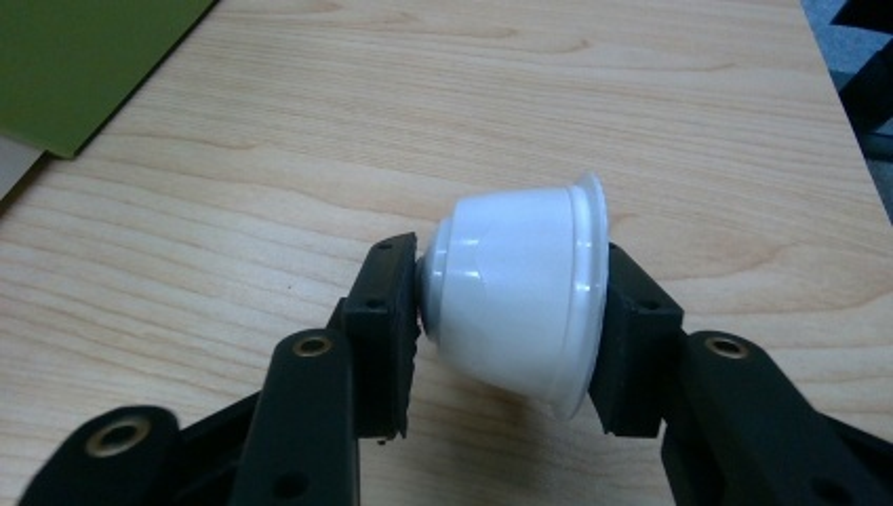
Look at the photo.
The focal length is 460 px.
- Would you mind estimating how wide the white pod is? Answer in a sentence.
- I'd put it at 3.3 cm.
